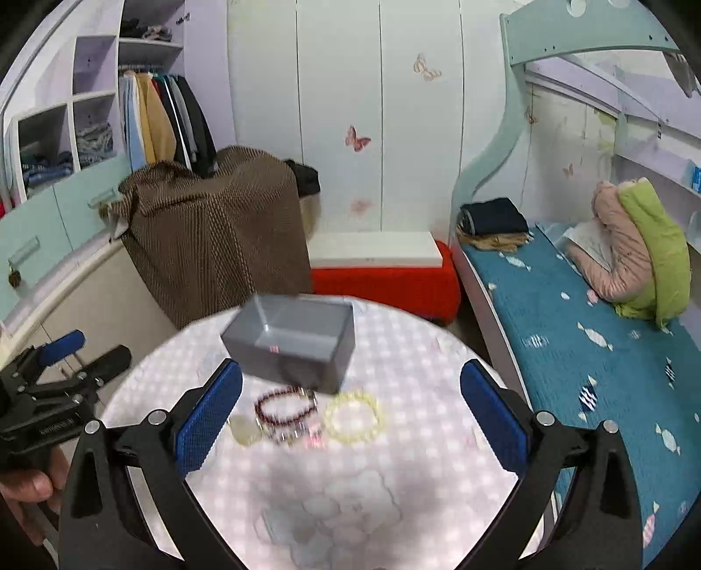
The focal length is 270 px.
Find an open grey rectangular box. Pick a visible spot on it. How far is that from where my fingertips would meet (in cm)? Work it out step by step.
Where the fingertips would meet: at (352, 360), depth ≈ 12.9 cm
Open grey rectangular box: at (292, 340), depth ≈ 37.1 cm
Ahead = object depth - fingertip depth = 37.1 - 12.9 = 24.2 cm
Right of the fingertips ≈ -8.3 cm
Down from the fingertips ≈ 4.1 cm
Straight-line distance = √(ahead² + right² + down²) = √(24.2² + (-8.3)² + 4.1²) = 25.9 cm
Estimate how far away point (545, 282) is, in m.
0.89
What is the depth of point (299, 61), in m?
0.94
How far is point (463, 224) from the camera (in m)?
1.17
